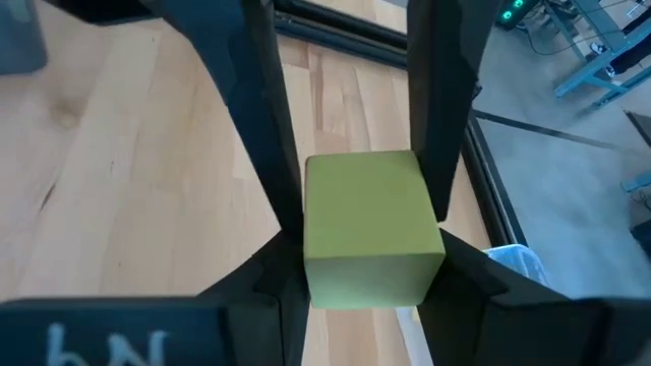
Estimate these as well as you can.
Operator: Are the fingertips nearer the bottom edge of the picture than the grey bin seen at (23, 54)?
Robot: yes
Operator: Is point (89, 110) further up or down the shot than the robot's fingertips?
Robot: up
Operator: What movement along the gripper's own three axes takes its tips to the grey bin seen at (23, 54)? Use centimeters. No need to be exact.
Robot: 28 cm to the left, then 6 cm up, then 22 cm forward
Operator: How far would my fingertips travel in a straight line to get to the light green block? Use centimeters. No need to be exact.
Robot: ~4 cm
